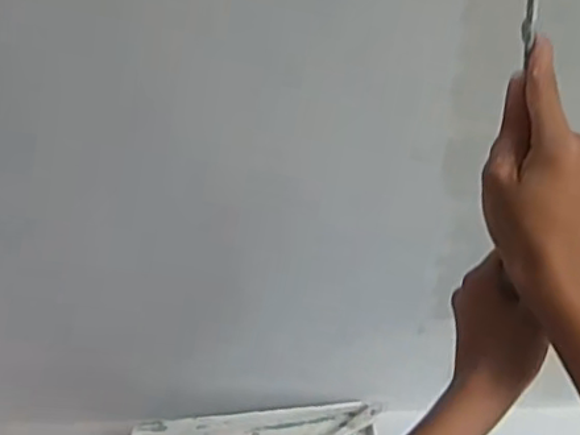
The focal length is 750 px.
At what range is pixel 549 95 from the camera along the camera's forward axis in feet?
1.398

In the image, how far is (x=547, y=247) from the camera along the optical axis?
1.407 feet

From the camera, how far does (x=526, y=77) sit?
0.440 meters

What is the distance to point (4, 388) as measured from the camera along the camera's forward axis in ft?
3.714

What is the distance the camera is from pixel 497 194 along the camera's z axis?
444mm

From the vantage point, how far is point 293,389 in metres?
0.966

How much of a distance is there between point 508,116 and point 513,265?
9.1 cm

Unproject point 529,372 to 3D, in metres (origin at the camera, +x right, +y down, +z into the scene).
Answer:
(0.153, 0.099, 0.457)

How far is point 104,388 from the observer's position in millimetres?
1090

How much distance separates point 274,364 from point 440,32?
474 millimetres

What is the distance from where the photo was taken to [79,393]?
3.557 ft

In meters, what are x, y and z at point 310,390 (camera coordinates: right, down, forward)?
(0.028, 0.229, 0.965)

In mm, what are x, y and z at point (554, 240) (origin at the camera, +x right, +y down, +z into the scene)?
(158, 14, 434)

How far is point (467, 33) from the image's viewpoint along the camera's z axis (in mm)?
646
